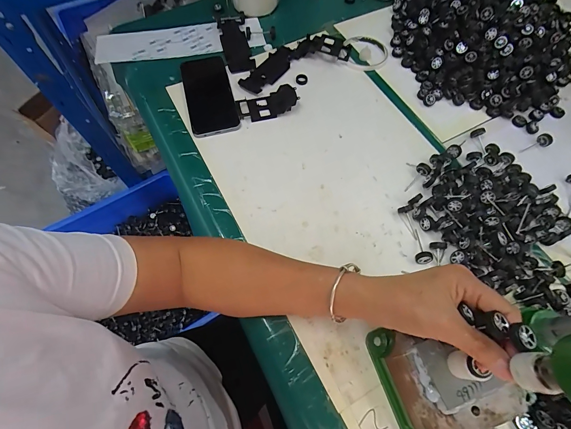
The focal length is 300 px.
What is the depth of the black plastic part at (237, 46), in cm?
54.2
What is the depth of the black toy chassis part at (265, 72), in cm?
51.9
